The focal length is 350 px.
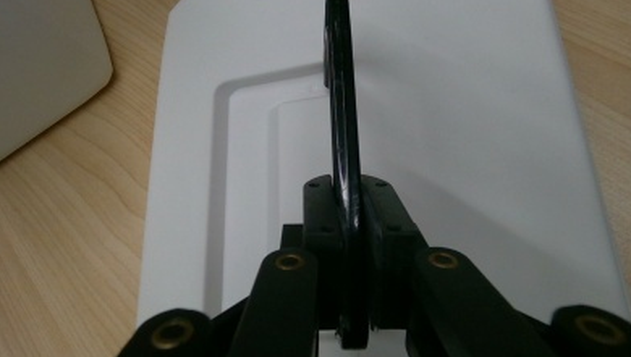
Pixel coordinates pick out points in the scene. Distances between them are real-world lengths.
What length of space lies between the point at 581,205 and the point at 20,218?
0.959 ft

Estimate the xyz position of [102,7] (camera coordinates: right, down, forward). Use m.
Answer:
(-0.148, -0.119, 0.242)

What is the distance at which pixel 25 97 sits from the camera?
195mm

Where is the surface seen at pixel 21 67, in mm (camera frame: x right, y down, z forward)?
(-152, -58, 180)

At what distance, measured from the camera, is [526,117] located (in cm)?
14.1

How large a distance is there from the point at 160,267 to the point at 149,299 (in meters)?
0.013

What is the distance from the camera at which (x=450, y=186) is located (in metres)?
0.141

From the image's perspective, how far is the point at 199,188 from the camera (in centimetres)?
15.6

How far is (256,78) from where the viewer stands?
165 millimetres

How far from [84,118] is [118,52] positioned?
0.048 meters

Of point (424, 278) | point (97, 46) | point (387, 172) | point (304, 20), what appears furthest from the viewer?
point (97, 46)

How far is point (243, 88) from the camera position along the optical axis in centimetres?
16.9

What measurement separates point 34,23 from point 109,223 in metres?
0.106

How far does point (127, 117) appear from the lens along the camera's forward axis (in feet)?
0.691

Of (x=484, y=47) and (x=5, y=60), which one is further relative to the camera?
(x=5, y=60)

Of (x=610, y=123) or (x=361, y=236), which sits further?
(x=610, y=123)

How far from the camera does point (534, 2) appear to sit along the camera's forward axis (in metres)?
0.152

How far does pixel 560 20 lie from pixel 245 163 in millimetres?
156

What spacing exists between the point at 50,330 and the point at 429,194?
208 mm

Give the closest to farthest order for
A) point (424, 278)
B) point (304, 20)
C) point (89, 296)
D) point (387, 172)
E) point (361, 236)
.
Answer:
1. point (424, 278)
2. point (361, 236)
3. point (387, 172)
4. point (304, 20)
5. point (89, 296)

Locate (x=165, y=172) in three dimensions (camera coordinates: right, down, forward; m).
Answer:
(-0.070, -0.003, 0.164)

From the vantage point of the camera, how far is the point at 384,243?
0.074 metres

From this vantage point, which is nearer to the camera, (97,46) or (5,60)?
(5,60)
